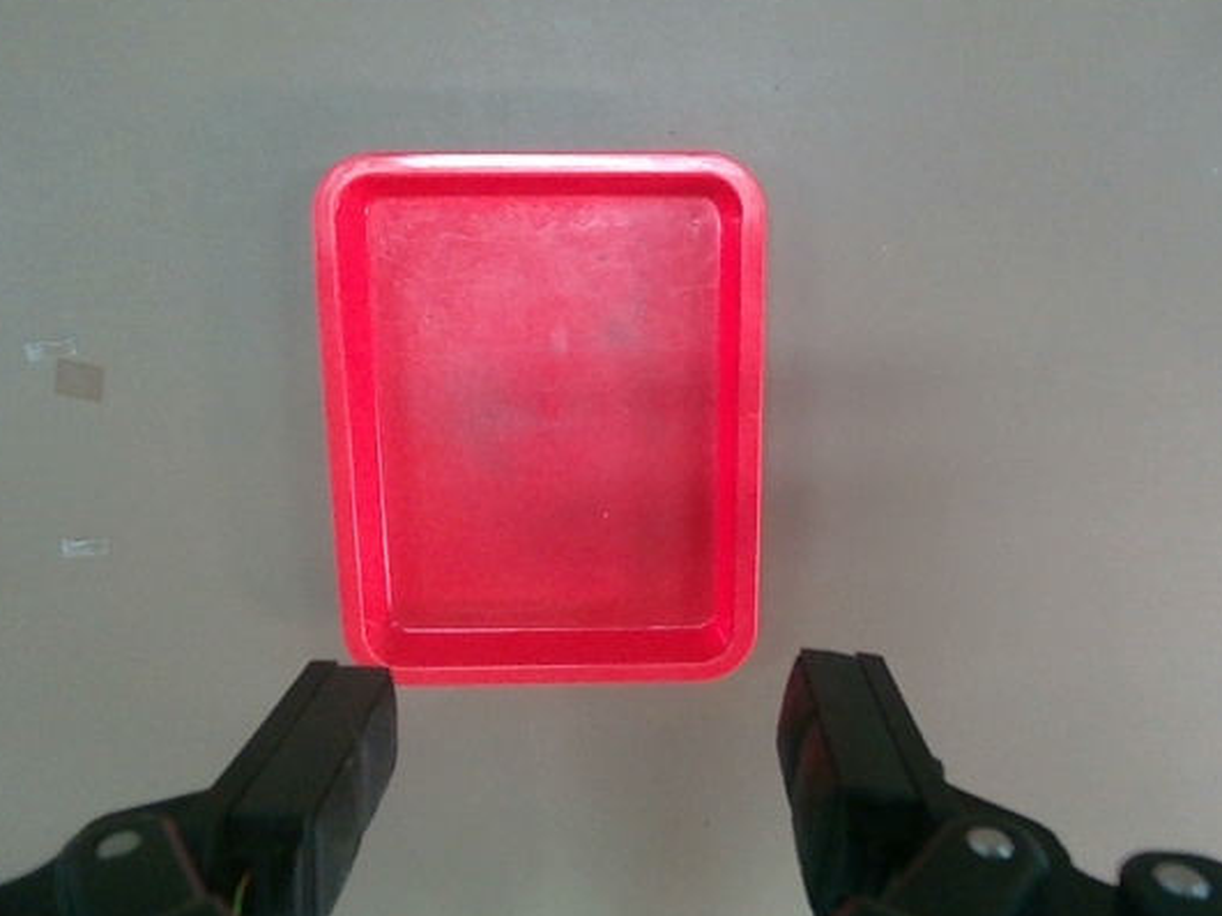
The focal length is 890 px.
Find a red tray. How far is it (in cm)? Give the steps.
Position in the image: (541, 321)
Edge pixels: (539, 155), (539, 680)
Size in the image = 680 − 155 = 525 px
Actual size ≈ 33.1 cm
Distance from the camera = focal length × actual size / size in the image = 890 × 33.1 / 525 = 56.1 cm
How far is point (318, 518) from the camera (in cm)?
58.0
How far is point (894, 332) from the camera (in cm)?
56.5
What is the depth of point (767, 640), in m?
0.605
